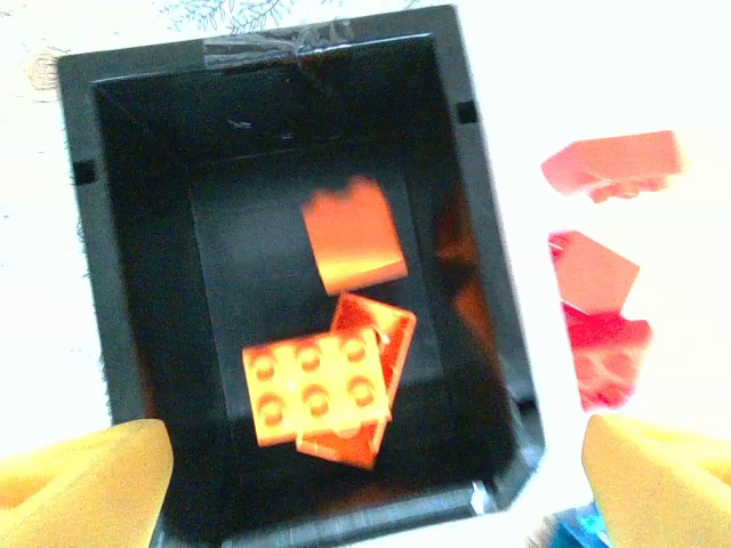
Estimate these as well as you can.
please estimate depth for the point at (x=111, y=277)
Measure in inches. 4.9 in.
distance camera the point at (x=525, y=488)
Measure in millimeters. 145 mm.
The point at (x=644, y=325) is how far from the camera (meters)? 0.191 m.
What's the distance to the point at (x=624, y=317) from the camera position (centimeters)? 19.6 cm.
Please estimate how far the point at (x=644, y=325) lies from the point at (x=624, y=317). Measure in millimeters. 9 mm.
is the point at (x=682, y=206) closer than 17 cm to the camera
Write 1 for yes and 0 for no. 0
